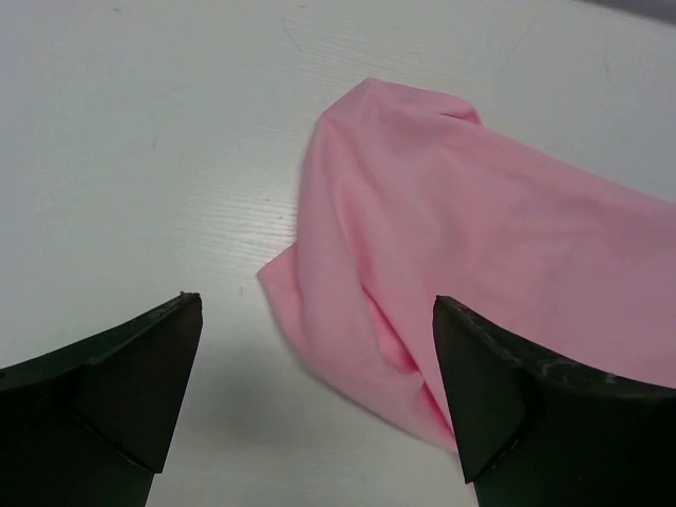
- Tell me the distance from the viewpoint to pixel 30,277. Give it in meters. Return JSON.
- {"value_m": 0.329}
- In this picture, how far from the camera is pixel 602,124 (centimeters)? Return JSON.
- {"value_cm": 41.8}
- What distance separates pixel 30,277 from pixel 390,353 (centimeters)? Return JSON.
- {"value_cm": 29.7}
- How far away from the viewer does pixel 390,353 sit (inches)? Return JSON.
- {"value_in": 13.5}
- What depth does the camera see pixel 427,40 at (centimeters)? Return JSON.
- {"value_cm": 39.8}
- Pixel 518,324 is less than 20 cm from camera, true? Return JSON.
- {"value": false}
